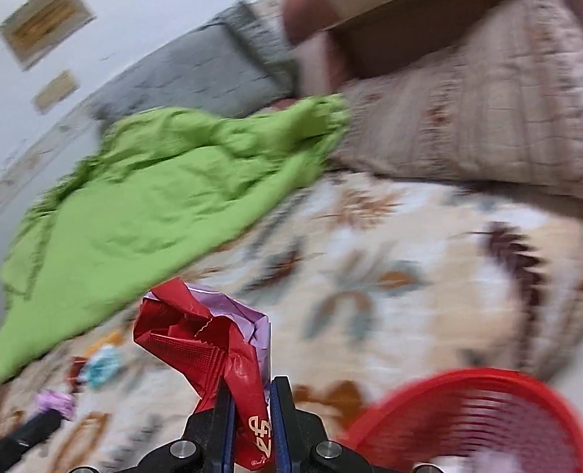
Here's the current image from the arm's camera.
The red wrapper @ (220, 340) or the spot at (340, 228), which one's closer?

the red wrapper @ (220, 340)

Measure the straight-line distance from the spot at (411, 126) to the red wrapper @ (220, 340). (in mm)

553 millimeters

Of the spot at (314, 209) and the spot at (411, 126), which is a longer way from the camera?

the spot at (314, 209)

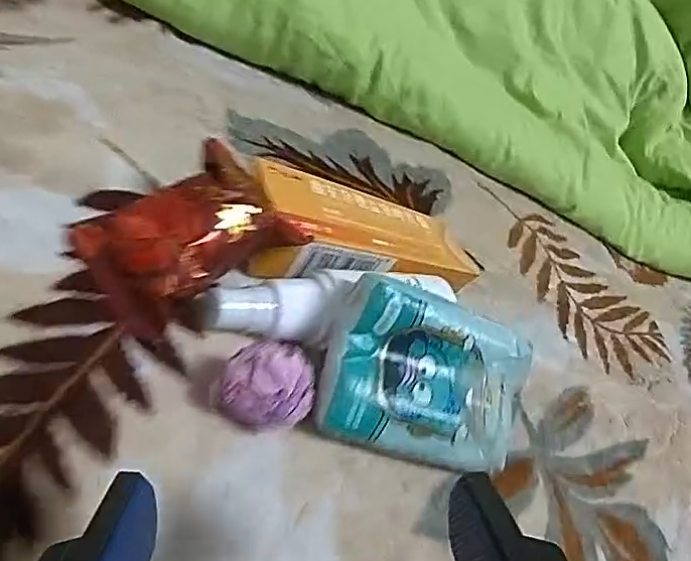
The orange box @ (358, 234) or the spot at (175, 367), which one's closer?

the spot at (175, 367)

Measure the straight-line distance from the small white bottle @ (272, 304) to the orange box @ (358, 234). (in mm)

55 millimeters

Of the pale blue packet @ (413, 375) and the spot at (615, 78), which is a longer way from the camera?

the spot at (615, 78)

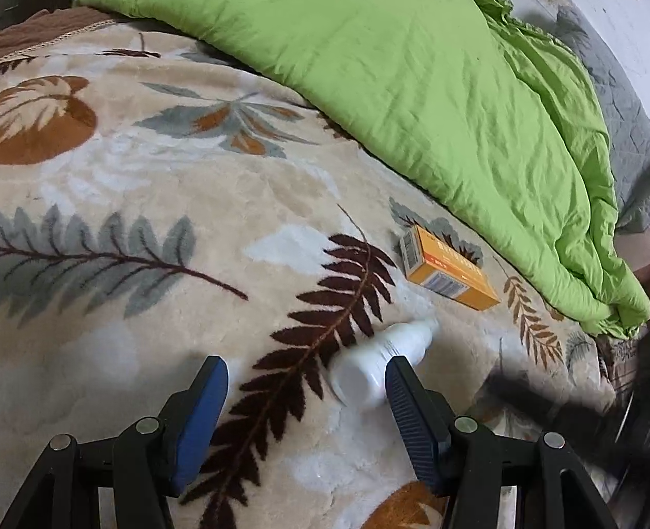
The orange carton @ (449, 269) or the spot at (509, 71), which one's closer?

the orange carton @ (449, 269)

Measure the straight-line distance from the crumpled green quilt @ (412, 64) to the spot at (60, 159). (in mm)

399 millimeters

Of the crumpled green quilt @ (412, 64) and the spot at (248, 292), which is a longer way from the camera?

the crumpled green quilt @ (412, 64)

